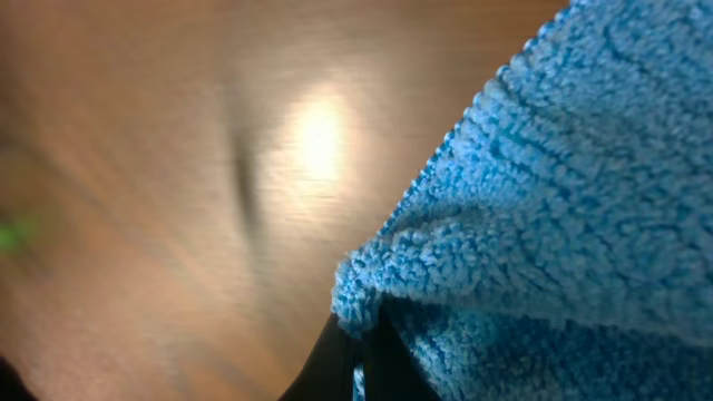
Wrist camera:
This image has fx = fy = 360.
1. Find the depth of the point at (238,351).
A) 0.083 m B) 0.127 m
B) 0.127 m
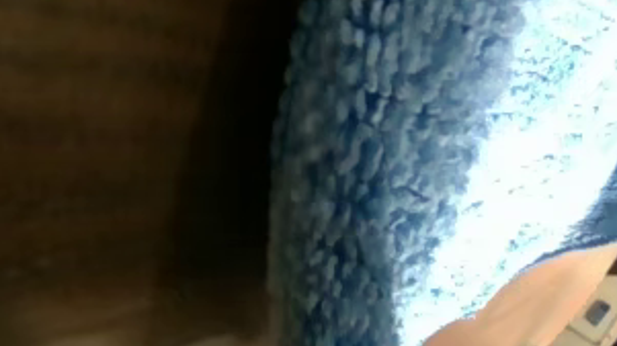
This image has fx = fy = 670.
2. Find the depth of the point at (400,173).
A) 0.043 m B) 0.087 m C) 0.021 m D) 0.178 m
B) 0.087 m
